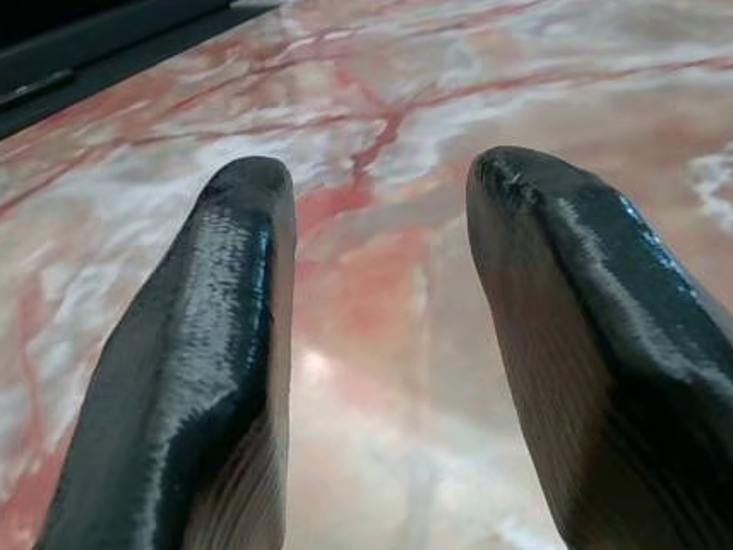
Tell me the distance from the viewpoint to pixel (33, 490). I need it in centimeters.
Somewhere near 22.8 centimeters.

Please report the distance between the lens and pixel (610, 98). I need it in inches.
That's 15.8 inches.

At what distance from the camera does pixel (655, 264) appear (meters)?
The depth is 0.067 meters.

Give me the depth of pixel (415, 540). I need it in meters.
It's roughly 0.190 meters from the lens.

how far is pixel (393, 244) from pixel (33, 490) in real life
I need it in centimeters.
It comes to 17.2 centimeters.

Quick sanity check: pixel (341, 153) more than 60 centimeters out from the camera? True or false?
False

